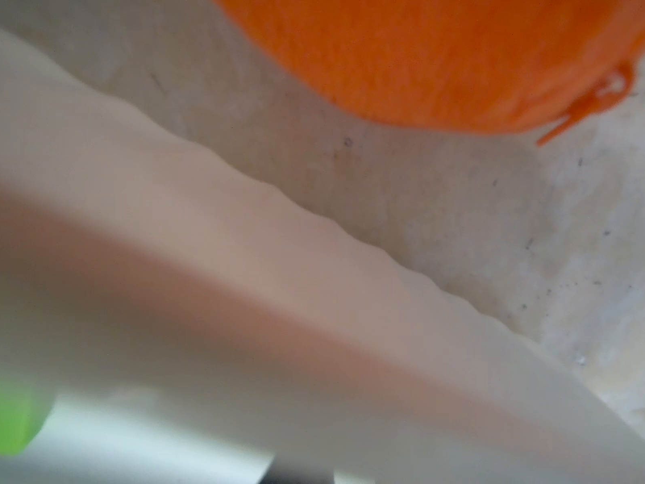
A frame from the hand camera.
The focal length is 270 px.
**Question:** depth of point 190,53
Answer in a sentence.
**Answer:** Point 190,53 sits 65 mm from the camera.

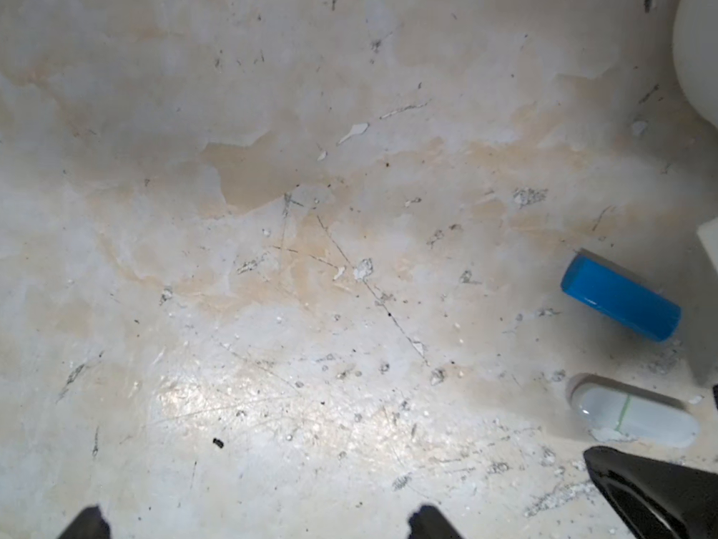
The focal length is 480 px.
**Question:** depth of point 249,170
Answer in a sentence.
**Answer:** Point 249,170 sits 197 mm from the camera.

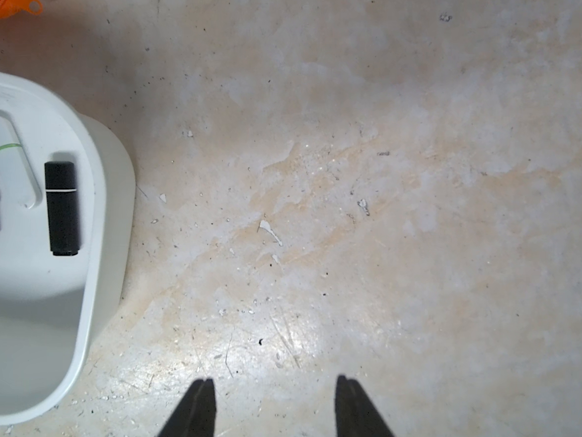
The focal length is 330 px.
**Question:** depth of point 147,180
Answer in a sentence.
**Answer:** Point 147,180 sits 214 mm from the camera.

